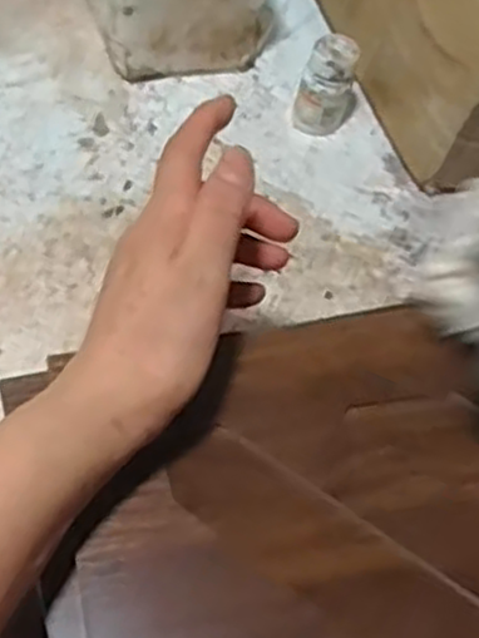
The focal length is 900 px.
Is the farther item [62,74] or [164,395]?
[62,74]

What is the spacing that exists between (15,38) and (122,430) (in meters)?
0.419

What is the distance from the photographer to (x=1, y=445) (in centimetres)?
30.4

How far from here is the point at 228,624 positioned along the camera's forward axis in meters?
0.342

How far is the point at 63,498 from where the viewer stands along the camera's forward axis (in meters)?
0.306

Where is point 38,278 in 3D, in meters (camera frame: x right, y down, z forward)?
(-0.122, -0.024, 0.541)

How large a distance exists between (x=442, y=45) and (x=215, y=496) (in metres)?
0.330

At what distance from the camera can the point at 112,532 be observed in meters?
0.349

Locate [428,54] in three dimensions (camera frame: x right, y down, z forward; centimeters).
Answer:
(11.3, -15.9, 57.8)

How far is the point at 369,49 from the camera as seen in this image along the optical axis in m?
0.632

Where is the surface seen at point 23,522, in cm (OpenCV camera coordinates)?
(-7.2, 6.8, 29.3)

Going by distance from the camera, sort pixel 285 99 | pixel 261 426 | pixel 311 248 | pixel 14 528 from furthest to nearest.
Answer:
pixel 285 99, pixel 311 248, pixel 261 426, pixel 14 528

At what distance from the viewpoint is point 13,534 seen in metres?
0.290

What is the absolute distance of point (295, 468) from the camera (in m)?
0.381

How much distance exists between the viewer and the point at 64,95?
624 millimetres

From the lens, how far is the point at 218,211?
0.344 metres

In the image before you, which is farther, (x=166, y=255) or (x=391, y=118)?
(x=391, y=118)

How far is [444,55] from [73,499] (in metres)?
0.378

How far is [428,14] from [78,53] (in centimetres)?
23.8

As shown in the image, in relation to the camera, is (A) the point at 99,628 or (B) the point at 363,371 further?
(B) the point at 363,371

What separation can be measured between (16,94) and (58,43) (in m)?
0.058

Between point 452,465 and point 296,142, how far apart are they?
0.988 feet

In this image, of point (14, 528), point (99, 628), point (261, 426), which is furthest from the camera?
point (261, 426)
